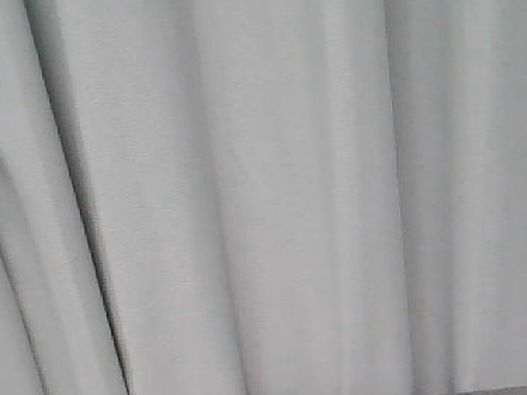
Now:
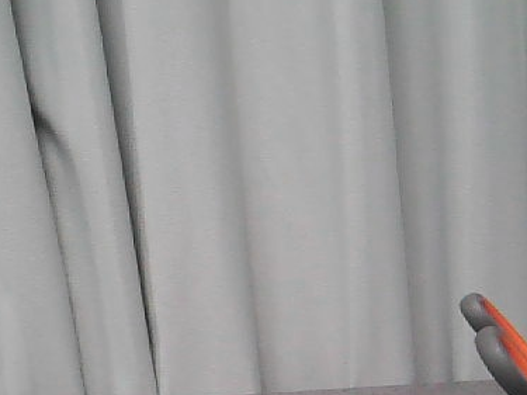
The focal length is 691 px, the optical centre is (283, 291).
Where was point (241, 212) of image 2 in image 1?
[215, 220]
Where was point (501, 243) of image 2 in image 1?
[512, 245]
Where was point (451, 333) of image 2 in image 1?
[453, 339]
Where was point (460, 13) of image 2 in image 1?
out of view
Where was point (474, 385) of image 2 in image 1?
out of view
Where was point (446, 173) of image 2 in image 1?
[453, 168]
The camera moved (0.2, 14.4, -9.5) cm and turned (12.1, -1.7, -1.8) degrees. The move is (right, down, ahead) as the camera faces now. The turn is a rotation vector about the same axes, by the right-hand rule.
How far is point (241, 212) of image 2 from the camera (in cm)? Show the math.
Same point in image 1: (215, 220)
Lens distortion: small
Corrected for the turn = (215, 220) rotated by (-12.1, 1.7, 1.8) degrees = (236, 365)
Shift in y = 365 - 212 = 153 px
Pixels from centre = 365 - 291 = 74 px
Depth = (focal length * move down - pixels from centre * move ahead) / shift = (691 * 14.4 - 74 * (-9.5)) / 153 = (9950.4 - (-703)) / 153 = 10653.4 / 153 = 69.6 cm
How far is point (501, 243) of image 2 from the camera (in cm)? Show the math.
Same point in image 1: (512, 245)
Lens distortion: small
Corrected for the turn = (512, 245) rotated by (-12.1, 1.7, 1.8) degrees = (536, 400)
Shift in y = 400 - 243 = 157 px
Pixels from centre = 400 - 291 = 109 px
Depth = (focal length * move down - pixels from centre * move ahead) / shift = (691 * 14.4 - 109 * (-9.5)) / 157 = (9950.4 - (-1035.5)) / 157 = 10985.9 / 157 = 70.0 cm
